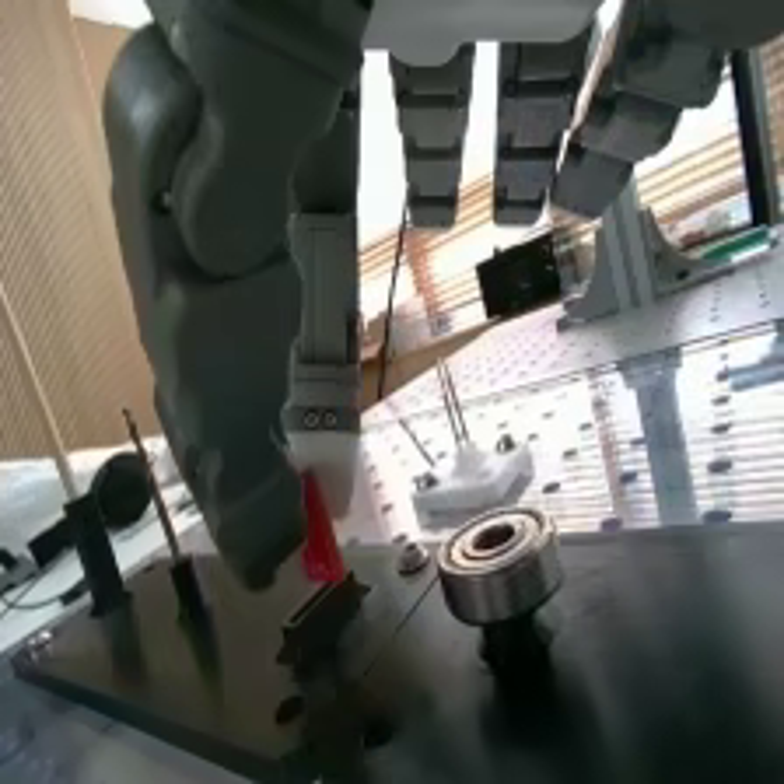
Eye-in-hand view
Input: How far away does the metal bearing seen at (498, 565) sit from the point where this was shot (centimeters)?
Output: I'd estimate 8.6 cm.
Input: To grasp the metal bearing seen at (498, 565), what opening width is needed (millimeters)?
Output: I'd estimate 22 mm.
